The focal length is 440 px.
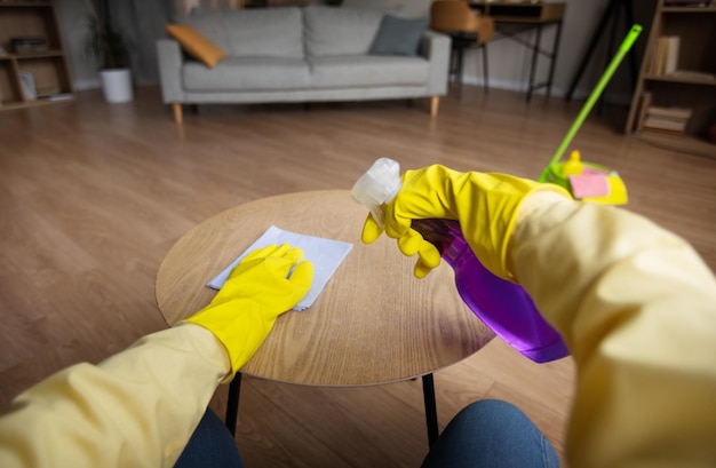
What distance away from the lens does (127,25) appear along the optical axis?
15.6ft

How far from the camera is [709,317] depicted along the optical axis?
237 mm

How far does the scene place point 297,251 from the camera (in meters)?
0.86

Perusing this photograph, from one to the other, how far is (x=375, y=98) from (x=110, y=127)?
7.00ft

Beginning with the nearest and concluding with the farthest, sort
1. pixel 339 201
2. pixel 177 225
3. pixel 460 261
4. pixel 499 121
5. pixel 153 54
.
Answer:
1. pixel 460 261
2. pixel 339 201
3. pixel 177 225
4. pixel 499 121
5. pixel 153 54

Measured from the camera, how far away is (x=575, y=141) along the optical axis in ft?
9.82

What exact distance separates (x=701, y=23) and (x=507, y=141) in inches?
61.8

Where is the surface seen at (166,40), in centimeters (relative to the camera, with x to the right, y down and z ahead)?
(-143, -144, 328)

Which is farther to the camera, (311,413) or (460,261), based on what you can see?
(311,413)

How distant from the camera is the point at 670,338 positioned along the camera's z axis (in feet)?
0.77

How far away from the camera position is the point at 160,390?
0.44 meters

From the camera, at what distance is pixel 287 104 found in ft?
13.4

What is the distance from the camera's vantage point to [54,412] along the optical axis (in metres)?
0.36

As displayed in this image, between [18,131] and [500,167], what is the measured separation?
11.2 ft

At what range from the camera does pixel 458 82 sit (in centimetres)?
473

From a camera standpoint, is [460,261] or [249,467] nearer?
[460,261]

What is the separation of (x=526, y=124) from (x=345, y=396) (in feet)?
9.72

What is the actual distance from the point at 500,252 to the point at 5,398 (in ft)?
4.23

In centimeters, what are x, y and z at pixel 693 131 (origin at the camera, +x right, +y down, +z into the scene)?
(242, -74, 317)

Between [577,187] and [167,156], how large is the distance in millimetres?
2312

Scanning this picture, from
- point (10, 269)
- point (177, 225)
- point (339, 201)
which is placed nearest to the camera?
point (339, 201)

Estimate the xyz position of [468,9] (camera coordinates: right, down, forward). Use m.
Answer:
(0.95, -1.93, 3.79)

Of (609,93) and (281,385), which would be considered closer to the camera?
(281,385)
